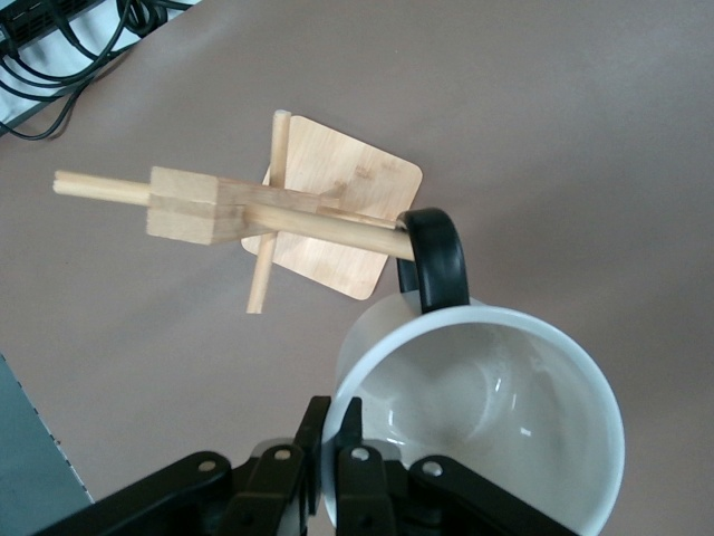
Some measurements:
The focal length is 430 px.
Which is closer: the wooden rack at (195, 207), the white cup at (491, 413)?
The wooden rack
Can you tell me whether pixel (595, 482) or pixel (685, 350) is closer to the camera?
Pixel (595, 482)
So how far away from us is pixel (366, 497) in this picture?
9.5 centimetres
